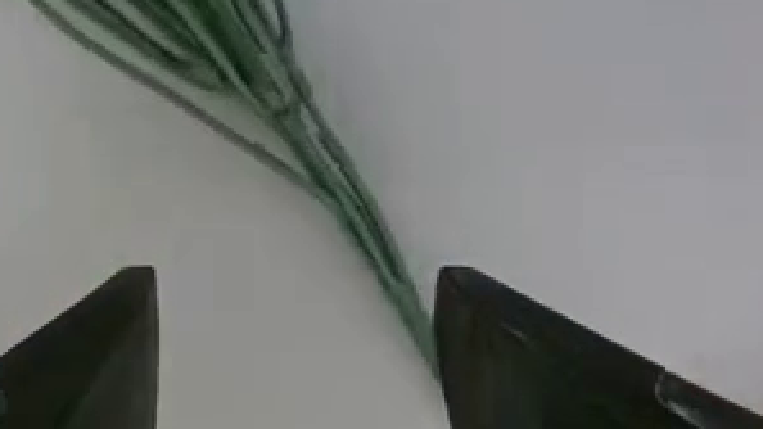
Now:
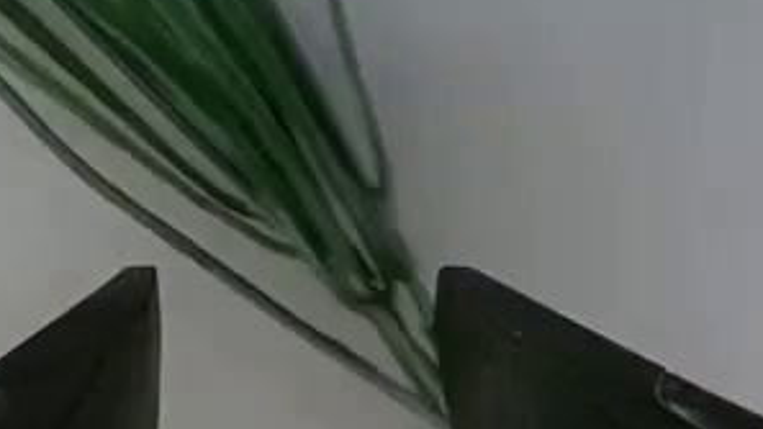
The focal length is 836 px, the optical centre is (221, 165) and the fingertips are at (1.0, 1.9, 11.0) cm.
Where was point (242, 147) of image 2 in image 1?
[190, 11]
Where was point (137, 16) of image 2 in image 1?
out of view
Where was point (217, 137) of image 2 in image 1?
[171, 4]
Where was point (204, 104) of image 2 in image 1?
out of view
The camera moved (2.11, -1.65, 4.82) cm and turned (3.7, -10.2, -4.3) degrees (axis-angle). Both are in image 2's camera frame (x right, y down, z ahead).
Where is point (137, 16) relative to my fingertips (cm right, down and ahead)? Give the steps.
In image 1: out of view, so can't triangulate
Depth by eye ≈ 12.2 cm
Right of the camera = (x − centre x) × depth / focal length = (137 − 221) × 12.2 / 836 = -1.2 cm
Down from the camera = (y − centre y) × depth / focal length = (16 − 165) × 12.2 / 836 = -2.2 cm
From the fingertips = (right, down, depth) − fingertips = (-1.2, -2.2, 12.2) − (1.0, 1.9, 11.0) = (-2.2, -4.1, 1.2) cm
Between the fingers? no
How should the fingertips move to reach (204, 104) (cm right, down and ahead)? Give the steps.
In image 1: out of view, so can't triangulate
Depth by eye ≈ 12.4 cm
Right of the camera = (x − centre x) × depth / focal length = (204 − 221) × 12.4 / 836 = -0.3 cm
Down from the camera = (y − centre y) × depth / focal length = (104 − 165) × 12.4 / 836 = -0.9 cm
From the fingertips = (right, down, depth) − fingertips = (-0.3, -0.9, 12.4) − (1.0, 1.9, 11.0) = (-1.3, -2.8, 1.4) cm
Between the fingers? no
